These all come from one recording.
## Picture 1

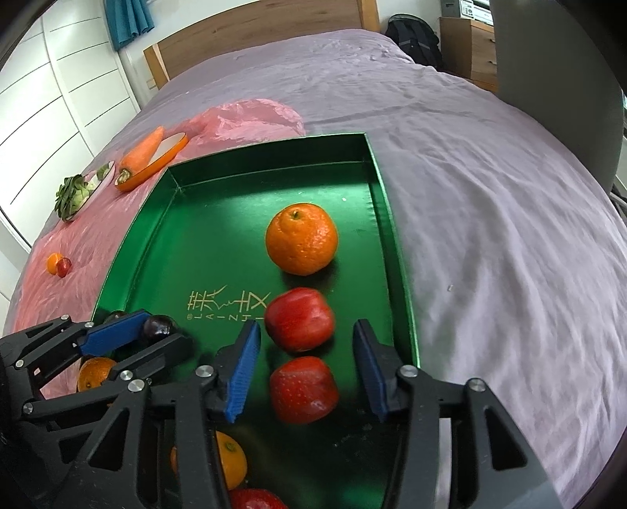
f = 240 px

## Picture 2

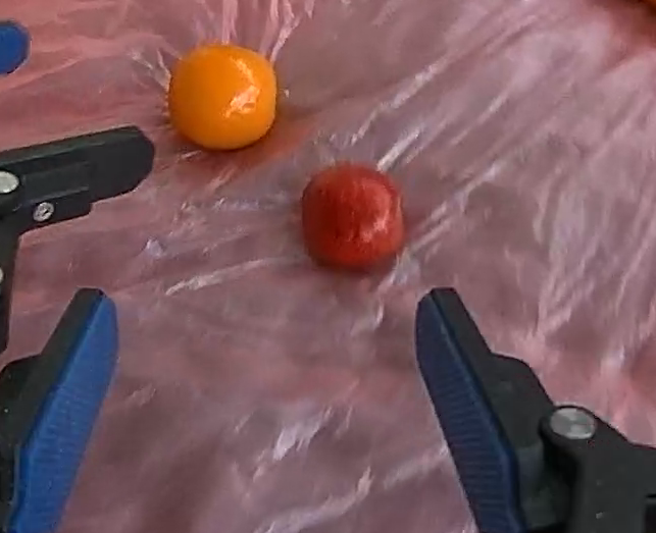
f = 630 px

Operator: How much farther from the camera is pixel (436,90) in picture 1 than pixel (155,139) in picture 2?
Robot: 4.8 inches
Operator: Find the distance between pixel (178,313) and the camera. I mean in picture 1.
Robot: 6.0 inches
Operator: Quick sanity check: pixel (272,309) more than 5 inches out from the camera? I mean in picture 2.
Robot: Yes
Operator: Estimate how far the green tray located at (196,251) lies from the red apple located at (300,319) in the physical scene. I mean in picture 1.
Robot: 4.8 inches
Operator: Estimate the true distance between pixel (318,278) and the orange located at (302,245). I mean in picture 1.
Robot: 1.2 inches
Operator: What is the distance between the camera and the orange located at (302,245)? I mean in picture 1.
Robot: 5.1 inches
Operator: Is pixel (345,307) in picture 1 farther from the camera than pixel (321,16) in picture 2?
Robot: No
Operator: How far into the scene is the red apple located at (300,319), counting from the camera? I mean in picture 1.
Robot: 4.2 inches
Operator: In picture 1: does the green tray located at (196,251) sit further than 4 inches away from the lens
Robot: Yes
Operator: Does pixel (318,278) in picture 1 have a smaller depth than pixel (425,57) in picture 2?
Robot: Yes
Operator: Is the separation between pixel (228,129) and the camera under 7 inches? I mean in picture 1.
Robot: No
